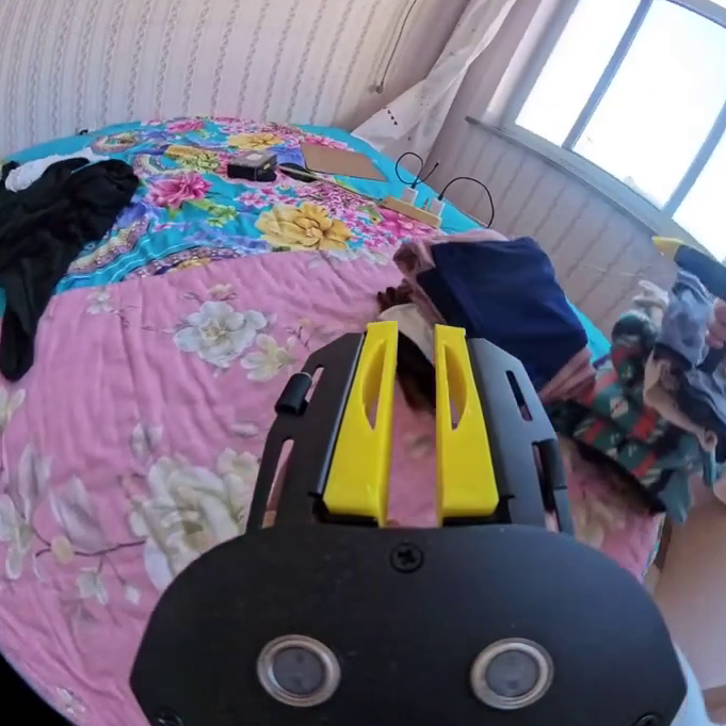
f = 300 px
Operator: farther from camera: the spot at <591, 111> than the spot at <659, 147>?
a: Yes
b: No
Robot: a
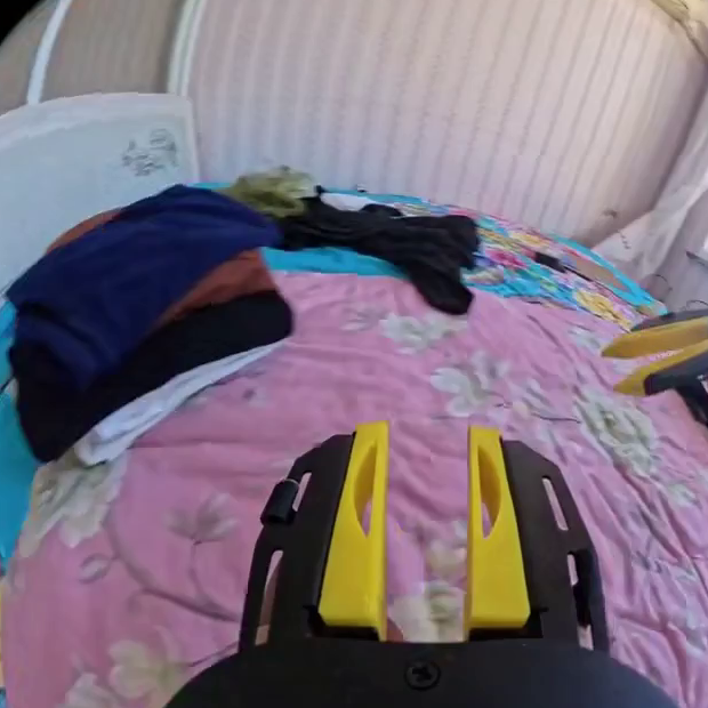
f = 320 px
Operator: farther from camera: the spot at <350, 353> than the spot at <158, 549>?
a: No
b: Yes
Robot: b
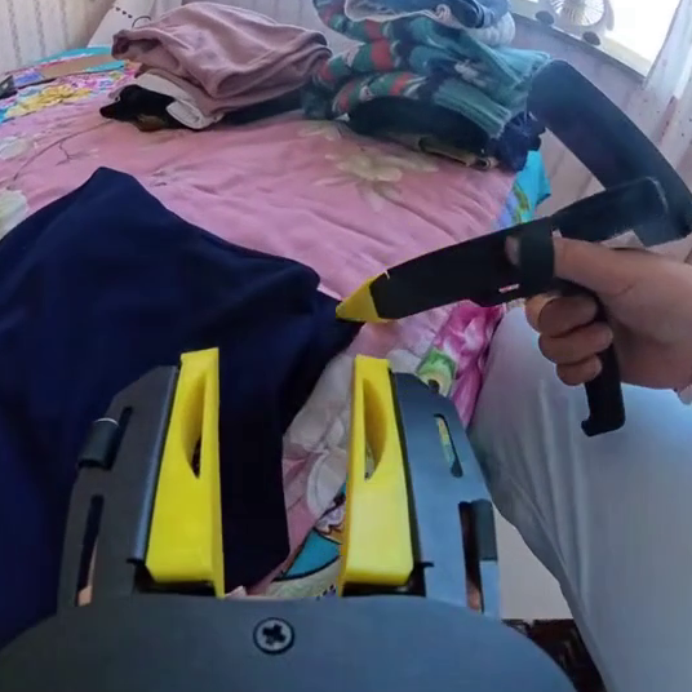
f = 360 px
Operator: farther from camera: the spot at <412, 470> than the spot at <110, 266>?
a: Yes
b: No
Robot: b
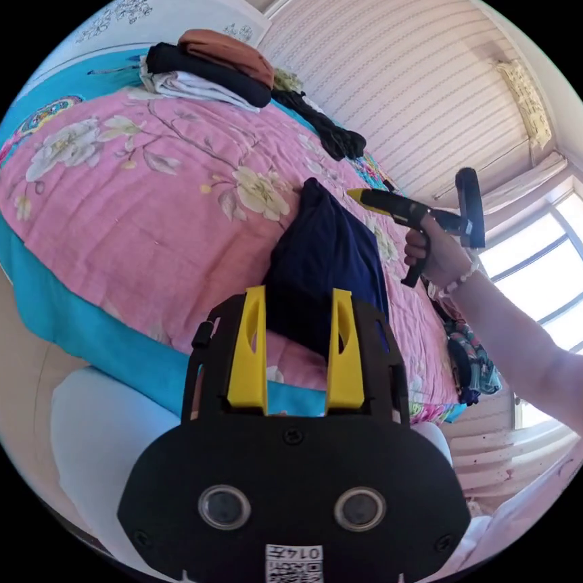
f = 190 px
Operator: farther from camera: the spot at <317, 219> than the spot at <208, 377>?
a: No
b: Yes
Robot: b
